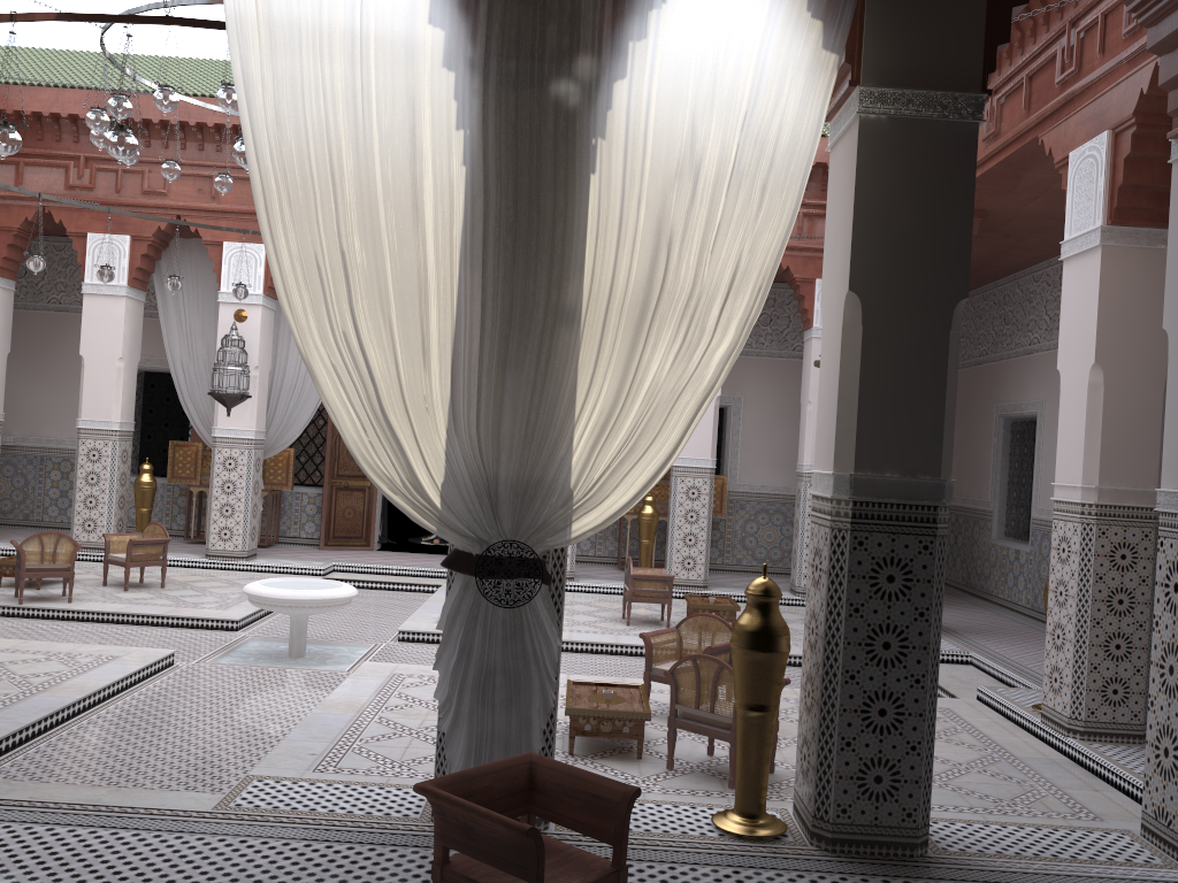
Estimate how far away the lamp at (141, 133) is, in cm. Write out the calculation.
Edge pixels: (126, 64), (123, 165)
Physical size: about 39.6 cm
Apparent size = sqrt((126 - 123)^2 + (165 - 64)^2) = 101 px
Focal length: about 1020 px
Distance from the camera = focal length * physical size / apparent size = 1020 * 39.6 / 101 = 399.9 cm
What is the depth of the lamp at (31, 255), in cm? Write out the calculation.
Edge pixels: (38, 194), (41, 272)
Physical size: about 35.2 cm
Apparent size = sqrt((41 - 38)^2 + (272 - 194)^2) = 78 px
Distance from the camera = focal length * physical size / apparent size = 1020 * 35.2 / 78 = 460.3 cm
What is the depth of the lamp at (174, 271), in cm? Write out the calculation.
Edge pixels: (176, 226), (175, 294)
Physical size: about 33.6 cm
Apparent size = sqrt((176 - 175)^2 + (294 - 226)^2) = 68 px
Distance from the camera = focal length * physical size / apparent size = 1020 * 33.6 / 68 = 504.0 cm
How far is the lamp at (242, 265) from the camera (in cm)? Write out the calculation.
Edge pixels: (241, 236), (243, 300)
Physical size: about 32.4 cm
Apparent size = sqrt((243 - 241)^2 + (300 - 236)^2) = 64 px
Distance from the camera = focal length * physical size / apparent size = 1020 * 32.4 / 64 = 516.4 cm
